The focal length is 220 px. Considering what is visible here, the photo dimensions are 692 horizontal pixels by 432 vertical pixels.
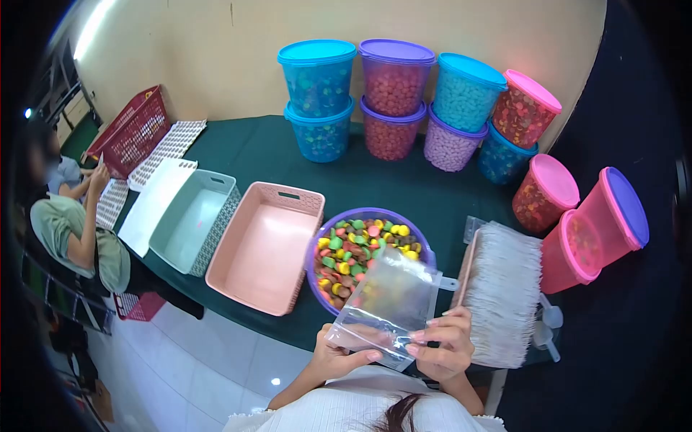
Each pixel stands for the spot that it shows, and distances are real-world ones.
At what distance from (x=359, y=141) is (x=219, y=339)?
4.600ft

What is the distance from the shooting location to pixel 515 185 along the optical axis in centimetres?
62.2

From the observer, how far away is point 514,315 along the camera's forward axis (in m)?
0.346

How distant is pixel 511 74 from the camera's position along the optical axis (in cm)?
42.1

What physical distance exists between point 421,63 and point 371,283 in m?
0.537

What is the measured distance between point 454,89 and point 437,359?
0.581 metres

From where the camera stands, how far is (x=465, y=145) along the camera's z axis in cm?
58.7

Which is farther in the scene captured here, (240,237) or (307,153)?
(307,153)

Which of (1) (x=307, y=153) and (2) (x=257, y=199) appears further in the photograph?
(1) (x=307, y=153)

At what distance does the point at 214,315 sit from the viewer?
1.037 m

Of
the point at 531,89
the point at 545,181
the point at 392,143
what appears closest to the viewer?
the point at 531,89

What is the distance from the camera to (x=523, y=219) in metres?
0.566

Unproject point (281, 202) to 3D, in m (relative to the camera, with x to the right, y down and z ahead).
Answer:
(-0.204, -0.020, 0.619)

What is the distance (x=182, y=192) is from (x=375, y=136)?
664 millimetres

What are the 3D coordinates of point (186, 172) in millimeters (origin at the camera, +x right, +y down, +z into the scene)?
(-707, -158, 743)

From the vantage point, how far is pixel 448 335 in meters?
0.176

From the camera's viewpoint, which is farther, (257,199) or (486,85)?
(257,199)

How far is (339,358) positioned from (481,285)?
35.0 centimetres

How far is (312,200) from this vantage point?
58.0 centimetres

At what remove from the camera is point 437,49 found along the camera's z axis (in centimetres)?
53.1

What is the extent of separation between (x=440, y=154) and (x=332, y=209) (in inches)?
15.35

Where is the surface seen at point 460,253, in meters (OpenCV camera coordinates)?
(0.292, 0.121, 0.538)

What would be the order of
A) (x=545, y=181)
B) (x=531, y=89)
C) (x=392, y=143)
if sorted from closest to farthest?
(x=531, y=89), (x=545, y=181), (x=392, y=143)
